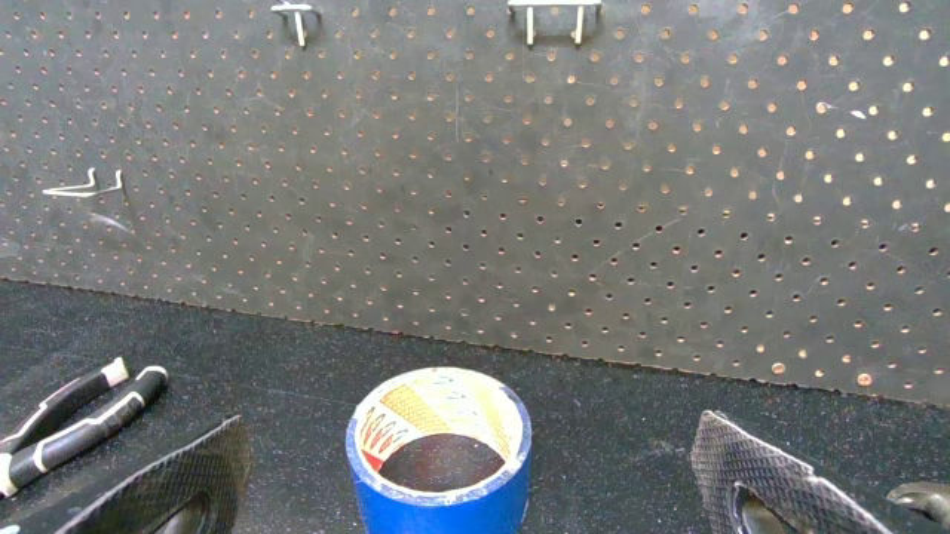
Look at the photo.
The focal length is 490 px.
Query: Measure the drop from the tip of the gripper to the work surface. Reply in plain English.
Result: The drop is 16.1 cm.
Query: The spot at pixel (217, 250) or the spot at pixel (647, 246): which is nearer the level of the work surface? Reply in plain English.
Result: The spot at pixel (217, 250) is lower.
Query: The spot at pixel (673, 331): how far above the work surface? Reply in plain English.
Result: It's 3.1 cm up.
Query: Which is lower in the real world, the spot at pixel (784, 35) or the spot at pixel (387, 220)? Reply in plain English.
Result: It's the spot at pixel (387, 220).
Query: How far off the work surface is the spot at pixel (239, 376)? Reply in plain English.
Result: It's 0.0 cm up.
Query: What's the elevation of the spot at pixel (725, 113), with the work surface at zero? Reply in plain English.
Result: Its height is 17.6 cm.
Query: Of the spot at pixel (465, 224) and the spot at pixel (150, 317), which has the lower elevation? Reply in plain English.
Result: The spot at pixel (150, 317) is lower.
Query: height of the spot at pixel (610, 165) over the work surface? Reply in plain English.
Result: Its height is 14.2 cm.
